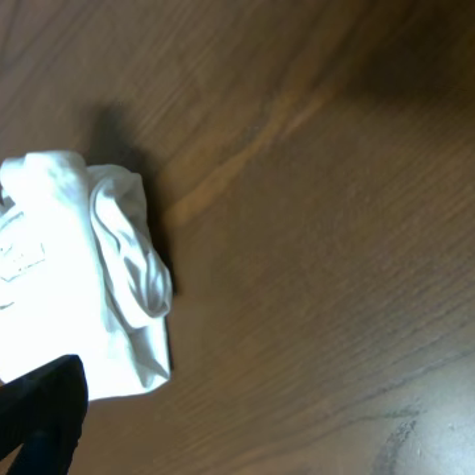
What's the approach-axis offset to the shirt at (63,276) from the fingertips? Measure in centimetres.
About 16.4 cm, forward only.
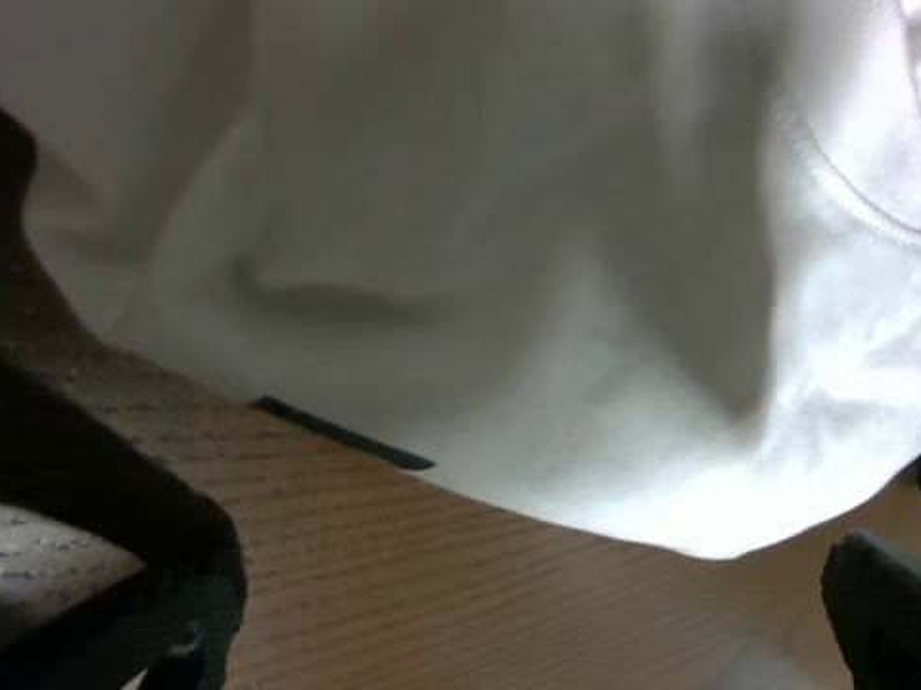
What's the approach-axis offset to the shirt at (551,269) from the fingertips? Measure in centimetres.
About 0.7 cm, forward only.
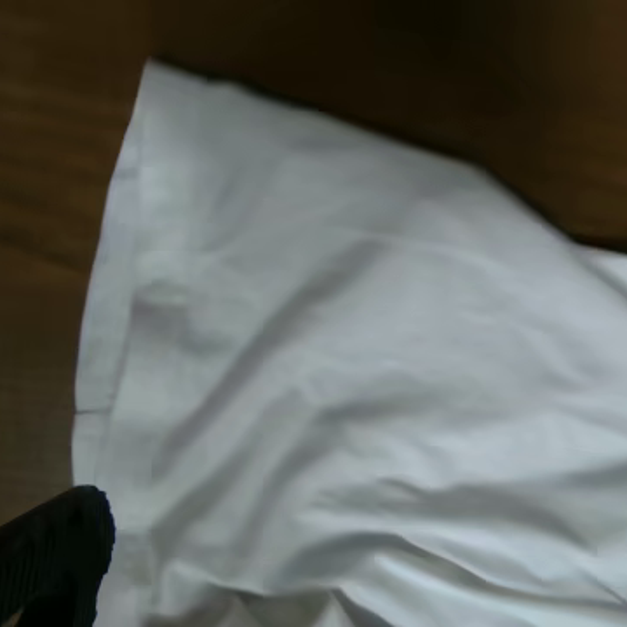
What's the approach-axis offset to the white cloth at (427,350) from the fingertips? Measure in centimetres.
About 13.0 cm, forward only.
